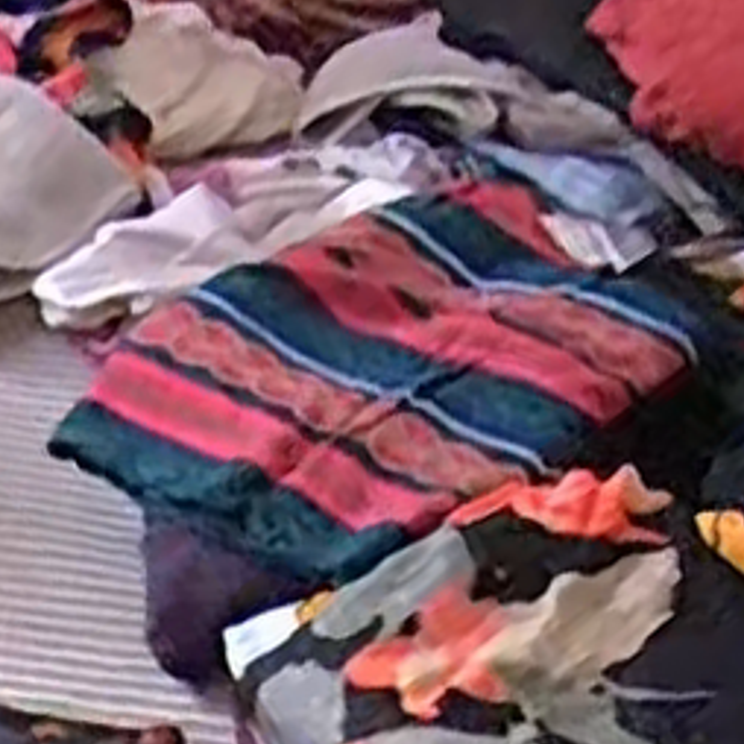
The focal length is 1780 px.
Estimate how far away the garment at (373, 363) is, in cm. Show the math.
Opposite edges: (50, 449), (695, 330)
True span ≈ 31.3 cm
Span in the image = √((695 - 50)² + (449 - 330)²) = 656 px
Distance = focal length × true span / span in the image = 1780 × 31.3 / 656 = 84.9 cm
